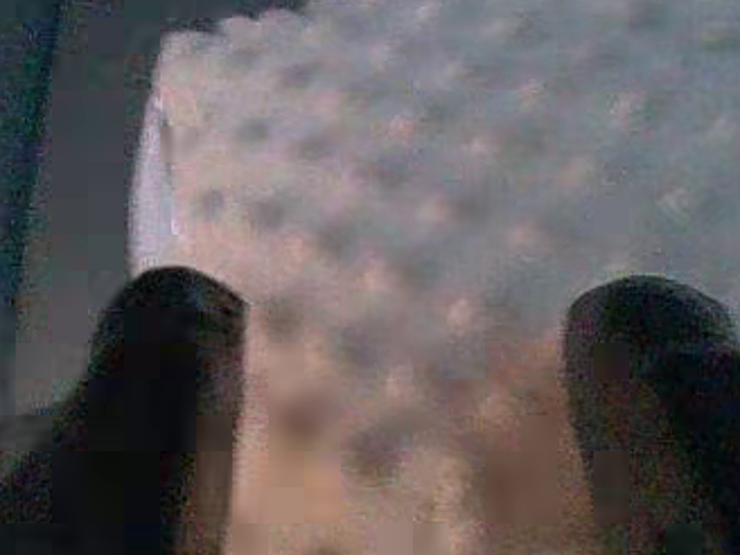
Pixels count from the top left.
Query: Order point x=371, y=73 and point x=492, y=490 by distance to the camera: which is closest?
Result: Point x=492, y=490.
Query: I want to know how far point x=141, y=529 is from the camera. [mm] Roughly is fine. Say it as you would aloud.
Result: Sixty-two millimetres.
Query: How far off is point x=359, y=540 from whoever took this picture in mm? Roughly is fine. Say it as you would aloud.
Result: One hundred nine millimetres.
Query: Estimate depth: point x=445, y=461. [mm] Roughly is fine. Say it as you would aloud.
Result: One hundred twelve millimetres.
Query: From where this photo was taken, how far away is point x=432, y=265 in mm? Roughly is fine. Say it as you would aloud.
Result: One hundred thirty-seven millimetres.
Query: I'd like the distance from the camera to point x=330, y=355. [mm] Roughly is fine. Say it as you would aloud.
Result: One hundred thirty millimetres.
Query: Next, the distance between point x=492, y=490 and point x=330, y=355. [mm] Roughly is fine. Say it as you would aloud.
Result: Thirty-two millimetres.
